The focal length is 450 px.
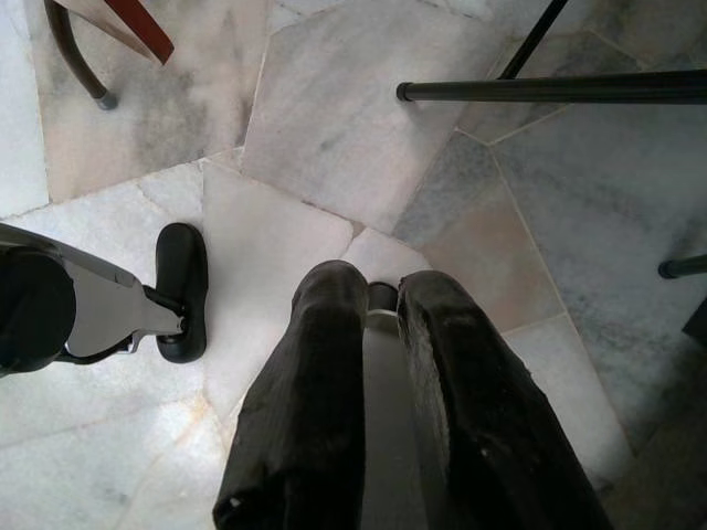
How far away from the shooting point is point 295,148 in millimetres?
628

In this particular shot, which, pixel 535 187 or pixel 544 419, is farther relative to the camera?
pixel 535 187

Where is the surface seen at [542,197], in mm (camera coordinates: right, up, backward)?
(268, 87, -619)

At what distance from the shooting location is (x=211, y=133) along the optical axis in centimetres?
62.8

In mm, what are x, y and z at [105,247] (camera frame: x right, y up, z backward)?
(-366, 17, -658)

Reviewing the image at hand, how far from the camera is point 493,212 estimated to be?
0.625 metres

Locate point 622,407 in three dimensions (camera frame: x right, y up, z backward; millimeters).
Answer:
(398, -218, -647)

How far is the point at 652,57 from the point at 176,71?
661mm

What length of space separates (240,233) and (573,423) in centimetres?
56.6

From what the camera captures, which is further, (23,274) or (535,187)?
(535,187)

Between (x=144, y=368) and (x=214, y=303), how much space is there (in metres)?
0.145

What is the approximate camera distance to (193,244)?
63.8 centimetres

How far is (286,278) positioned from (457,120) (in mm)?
333

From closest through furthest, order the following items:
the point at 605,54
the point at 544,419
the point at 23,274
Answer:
the point at 544,419 → the point at 23,274 → the point at 605,54

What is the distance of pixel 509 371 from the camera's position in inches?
2.50

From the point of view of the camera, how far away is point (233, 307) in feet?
2.152

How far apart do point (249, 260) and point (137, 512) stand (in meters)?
0.423

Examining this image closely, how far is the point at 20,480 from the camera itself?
2.227ft

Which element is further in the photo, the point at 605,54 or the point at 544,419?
the point at 605,54

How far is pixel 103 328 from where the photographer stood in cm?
38.2

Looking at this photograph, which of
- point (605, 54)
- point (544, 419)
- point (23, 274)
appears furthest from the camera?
point (605, 54)

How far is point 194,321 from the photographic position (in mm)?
623

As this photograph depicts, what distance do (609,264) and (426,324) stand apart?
2.130ft
